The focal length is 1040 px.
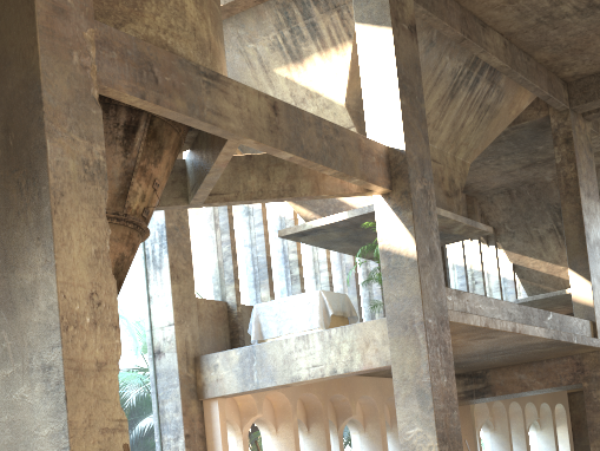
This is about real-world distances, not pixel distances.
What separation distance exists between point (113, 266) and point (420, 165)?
16.3 feet

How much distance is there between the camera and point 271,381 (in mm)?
16079

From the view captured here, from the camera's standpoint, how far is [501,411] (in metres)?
25.4

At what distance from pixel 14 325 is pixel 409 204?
23.7 feet

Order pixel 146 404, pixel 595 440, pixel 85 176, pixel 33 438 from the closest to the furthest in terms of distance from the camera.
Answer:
pixel 33 438 → pixel 85 176 → pixel 595 440 → pixel 146 404

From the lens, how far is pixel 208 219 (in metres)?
57.1

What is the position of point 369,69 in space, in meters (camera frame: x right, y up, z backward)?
(1.02, 2.20, -15.38)

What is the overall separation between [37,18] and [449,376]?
784cm

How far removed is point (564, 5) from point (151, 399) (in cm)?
4304

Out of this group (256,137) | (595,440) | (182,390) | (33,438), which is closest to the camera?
(33,438)

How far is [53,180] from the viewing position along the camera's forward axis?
8584 mm

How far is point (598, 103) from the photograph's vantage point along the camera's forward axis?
69.3 ft

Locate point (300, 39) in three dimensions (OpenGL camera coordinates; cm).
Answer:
(3, 290, -1729)

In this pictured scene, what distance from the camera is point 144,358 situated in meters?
57.7

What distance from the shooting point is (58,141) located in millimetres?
8731

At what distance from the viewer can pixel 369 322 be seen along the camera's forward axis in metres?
15.2

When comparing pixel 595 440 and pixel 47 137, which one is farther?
pixel 595 440

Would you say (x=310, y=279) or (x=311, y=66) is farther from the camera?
(x=310, y=279)

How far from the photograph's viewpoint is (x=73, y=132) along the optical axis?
8.90m

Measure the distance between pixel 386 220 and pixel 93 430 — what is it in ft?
24.2

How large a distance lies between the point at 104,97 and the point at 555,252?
18.0 meters

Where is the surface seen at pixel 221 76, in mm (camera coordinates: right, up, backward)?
(-862, 1630, -12181)

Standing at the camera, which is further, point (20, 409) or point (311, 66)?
point (311, 66)
